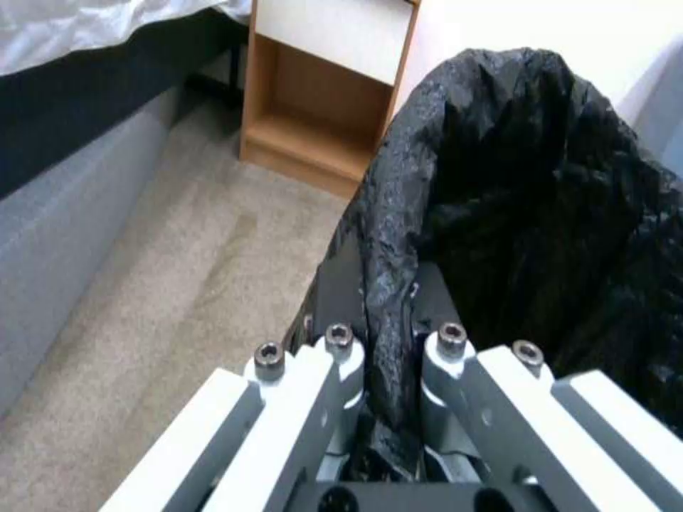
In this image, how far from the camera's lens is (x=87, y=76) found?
18.87 inches

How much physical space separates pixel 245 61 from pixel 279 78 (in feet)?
0.447

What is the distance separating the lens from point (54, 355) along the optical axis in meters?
0.505

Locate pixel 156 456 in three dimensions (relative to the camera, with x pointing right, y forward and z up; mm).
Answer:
(-34, 62, -28)

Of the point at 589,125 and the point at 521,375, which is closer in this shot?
the point at 521,375

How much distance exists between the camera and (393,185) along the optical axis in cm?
11.7

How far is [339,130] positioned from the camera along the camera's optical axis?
1.176m

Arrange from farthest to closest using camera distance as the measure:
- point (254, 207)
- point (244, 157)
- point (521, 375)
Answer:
point (244, 157) → point (254, 207) → point (521, 375)

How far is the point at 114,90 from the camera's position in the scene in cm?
55.2

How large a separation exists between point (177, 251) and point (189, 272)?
0.056 metres

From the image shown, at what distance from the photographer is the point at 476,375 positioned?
0.251 feet

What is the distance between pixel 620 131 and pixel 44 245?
23.85 inches

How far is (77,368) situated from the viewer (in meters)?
0.503

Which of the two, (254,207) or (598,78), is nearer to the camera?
(254,207)

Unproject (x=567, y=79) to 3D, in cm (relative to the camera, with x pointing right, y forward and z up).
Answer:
(10.8, 16.5, 6.3)

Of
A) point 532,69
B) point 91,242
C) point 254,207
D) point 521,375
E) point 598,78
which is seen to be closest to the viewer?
point 521,375

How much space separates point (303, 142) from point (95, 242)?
1.961 feet

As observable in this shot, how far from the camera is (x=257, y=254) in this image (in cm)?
76.6

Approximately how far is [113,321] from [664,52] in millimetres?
1576

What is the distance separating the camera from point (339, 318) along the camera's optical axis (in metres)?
0.094

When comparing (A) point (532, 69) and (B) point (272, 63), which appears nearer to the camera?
(A) point (532, 69)

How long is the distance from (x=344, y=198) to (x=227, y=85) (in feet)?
1.934

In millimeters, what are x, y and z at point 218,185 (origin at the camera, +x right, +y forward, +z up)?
(-326, 898, 133)
